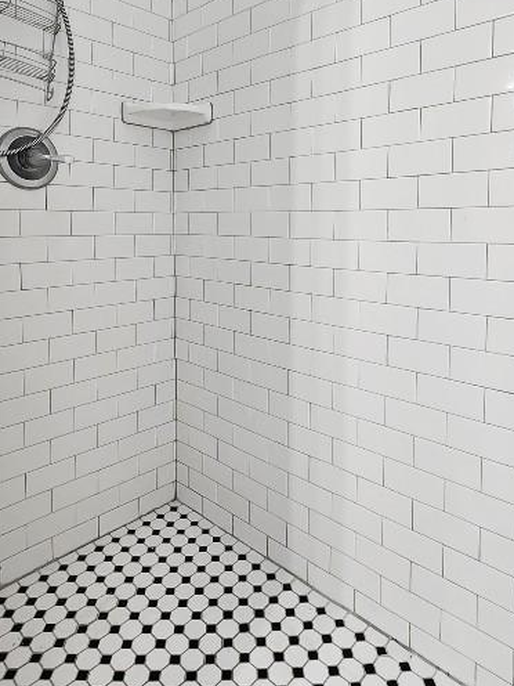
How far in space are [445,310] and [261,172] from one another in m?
0.74

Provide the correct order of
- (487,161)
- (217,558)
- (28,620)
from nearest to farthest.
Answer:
1. (487,161)
2. (28,620)
3. (217,558)

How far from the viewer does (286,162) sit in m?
1.70

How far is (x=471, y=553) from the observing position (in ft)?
4.53

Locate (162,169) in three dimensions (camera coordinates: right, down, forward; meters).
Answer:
(-0.35, -0.63, 2.05)

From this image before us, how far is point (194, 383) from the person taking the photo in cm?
212

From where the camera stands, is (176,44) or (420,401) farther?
(176,44)

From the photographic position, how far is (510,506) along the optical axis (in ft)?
4.29

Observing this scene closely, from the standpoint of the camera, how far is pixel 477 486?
4.46 feet

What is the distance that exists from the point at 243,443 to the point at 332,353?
0.51 meters

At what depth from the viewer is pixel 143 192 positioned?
199cm

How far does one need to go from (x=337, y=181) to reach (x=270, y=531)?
1.13 m

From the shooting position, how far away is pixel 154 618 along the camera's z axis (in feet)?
5.24

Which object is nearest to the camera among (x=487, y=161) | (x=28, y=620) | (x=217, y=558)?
(x=487, y=161)

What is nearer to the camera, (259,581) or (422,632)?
(422,632)

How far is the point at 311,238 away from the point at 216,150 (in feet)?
1.73

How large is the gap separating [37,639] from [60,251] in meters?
1.14

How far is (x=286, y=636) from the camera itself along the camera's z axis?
1.56 meters

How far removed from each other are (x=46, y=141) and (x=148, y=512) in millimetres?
1368

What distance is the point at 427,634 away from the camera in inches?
58.3

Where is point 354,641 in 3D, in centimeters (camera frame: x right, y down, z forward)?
(27, 82, 155)

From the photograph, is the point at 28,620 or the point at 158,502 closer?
the point at 28,620

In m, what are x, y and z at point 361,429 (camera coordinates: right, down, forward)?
(0.29, 0.24, 1.60)
